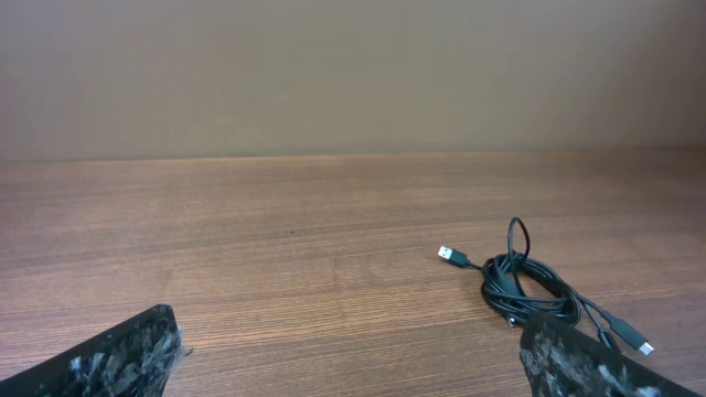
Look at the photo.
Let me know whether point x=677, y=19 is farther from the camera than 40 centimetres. yes
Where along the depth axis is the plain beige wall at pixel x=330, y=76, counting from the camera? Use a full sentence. Measured from the camera, the plain beige wall at pixel x=330, y=76 is 58.0 centimetres away.
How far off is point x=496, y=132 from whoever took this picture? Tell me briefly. The picture puts point x=496, y=132 at a depth of 69.4 centimetres.
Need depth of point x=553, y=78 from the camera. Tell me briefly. Along the camera's viewing axis, point x=553, y=78 is 66.0 centimetres out.
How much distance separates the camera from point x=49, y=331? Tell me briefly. Along the camera's viewing axis, point x=49, y=331 is 28.8 centimetres out.
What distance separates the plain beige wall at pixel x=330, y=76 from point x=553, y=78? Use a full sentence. The plain beige wall at pixel x=330, y=76 and point x=553, y=78 are 41.7 centimetres apart.
